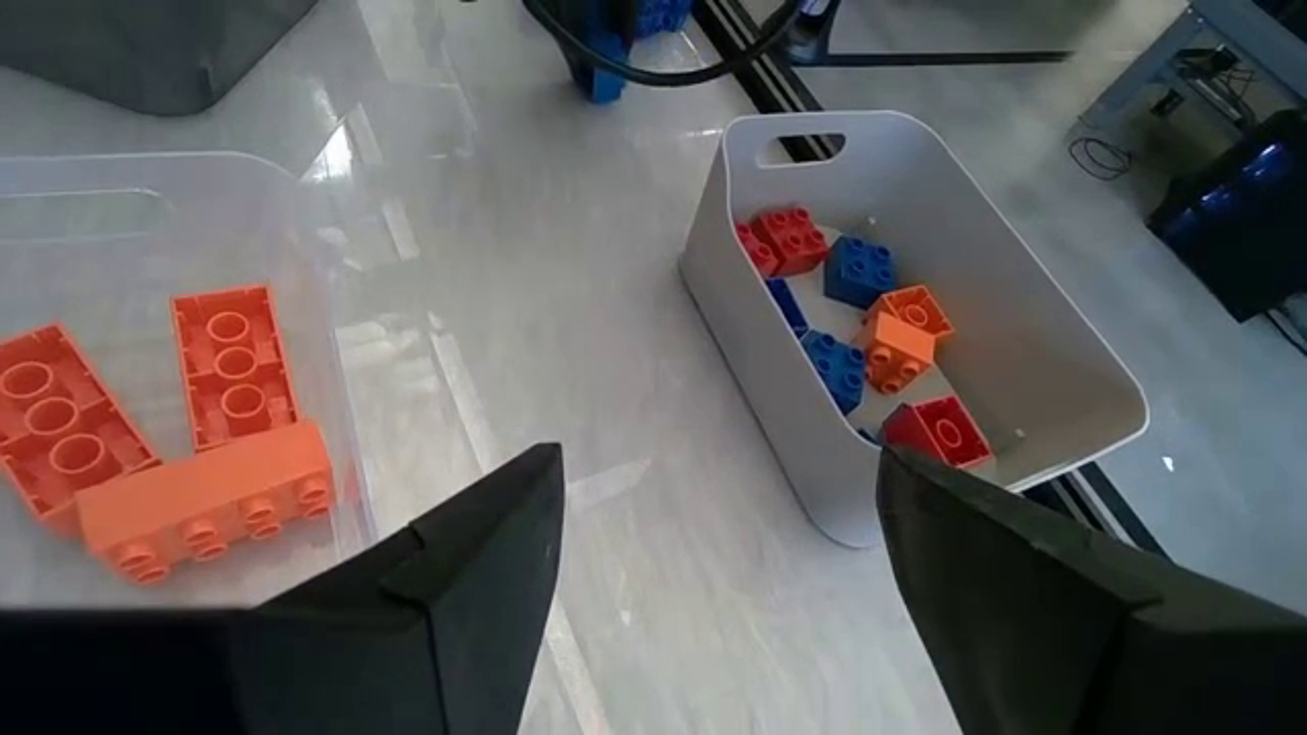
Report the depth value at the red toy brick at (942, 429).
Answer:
0.286m.
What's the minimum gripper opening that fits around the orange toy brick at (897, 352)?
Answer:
0.035m.
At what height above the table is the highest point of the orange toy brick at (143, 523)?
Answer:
0.044m.
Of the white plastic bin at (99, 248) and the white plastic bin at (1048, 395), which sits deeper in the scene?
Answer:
The white plastic bin at (1048, 395).
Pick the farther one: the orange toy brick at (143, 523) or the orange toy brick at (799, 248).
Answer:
The orange toy brick at (799, 248).
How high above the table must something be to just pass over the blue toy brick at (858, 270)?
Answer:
0.026m.
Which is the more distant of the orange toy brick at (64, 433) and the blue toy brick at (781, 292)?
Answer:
The blue toy brick.
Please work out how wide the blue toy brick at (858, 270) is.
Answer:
0.040m.
